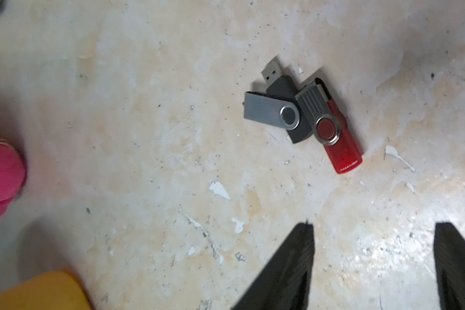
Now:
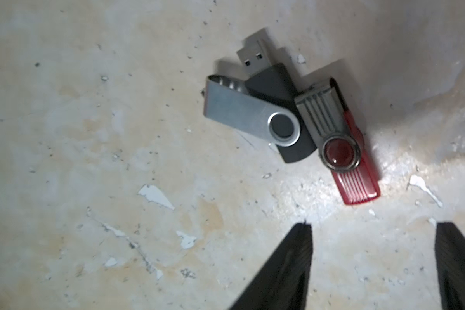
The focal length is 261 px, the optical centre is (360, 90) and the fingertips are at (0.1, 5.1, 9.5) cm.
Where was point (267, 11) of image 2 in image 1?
[278, 44]
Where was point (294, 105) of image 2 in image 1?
[294, 98]
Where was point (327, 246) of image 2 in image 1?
[334, 220]
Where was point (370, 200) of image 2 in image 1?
[354, 166]
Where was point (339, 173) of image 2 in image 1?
[330, 148]
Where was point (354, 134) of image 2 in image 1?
[337, 116]
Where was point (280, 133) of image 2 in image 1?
[288, 121]
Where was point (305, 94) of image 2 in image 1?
[301, 91]
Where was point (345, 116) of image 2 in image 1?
[329, 104]
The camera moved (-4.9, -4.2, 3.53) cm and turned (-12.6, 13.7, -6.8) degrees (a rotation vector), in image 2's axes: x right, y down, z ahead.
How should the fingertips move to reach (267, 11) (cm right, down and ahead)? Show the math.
Same point in image 1: (278, 44)
Lens distortion: small
Corrected for the turn = (278, 44) rotated by (12.6, -13.7, 6.8) degrees = (204, -44)
Parallax in x = 204 - 267 = -63 px
Pixels from centre = 204 - 360 = -156 px
Depth = (focal length × move right - pixels from centre × move ahead) / parallax = (261 × (-4.9) - (-156) × 3.53) / (-63) = (-1278.9 - (-550.68)) / (-63) = -728.22 / (-63) = 11.6 cm
Right of the camera ≈ -4.1 cm
Down from the camera ≈ -3.3 cm
Offset = (right, down, depth) - fingertips = (-4.1, -3.3, 11.6) - (0.1, 5.1, 9.5) = (-4.2, -8.4, 2.1) cm
Is that point where the fingertips would close? no
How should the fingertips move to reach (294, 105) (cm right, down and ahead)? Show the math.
Same point in image 1: (294, 98)
Lens distortion: small
Corrected for the turn = (294, 98) rotated by (12.6, -13.7, 6.8) degrees = (222, 25)
Parallax in y = 25 - 105 = -80 px
Pixels from centre = 25 - 90 = -65 px
Depth = (focal length × move down - pixels from centre × move ahead) / parallax = (261 × (-4.2) - (-65) × 3.53) / (-80) = (-1096.2 - (-229.45)) / (-80) = -866.75 / (-80) = 10.8 cm
Right of the camera = (x - centre x) × depth / focal length = (294 - 360) × 10.8 / 261 = -2.7 cm
Down from the camera = (y - centre y) × depth / focal length = (105 - 90) × 10.8 / 261 = 0.6 cm
Offset = (right, down, depth) - fingertips = (-2.7, 0.6, 10.8) - (0.1, 5.1, 9.5) = (-2.8, -4.5, 1.3) cm
Is that point where the fingertips would close? no
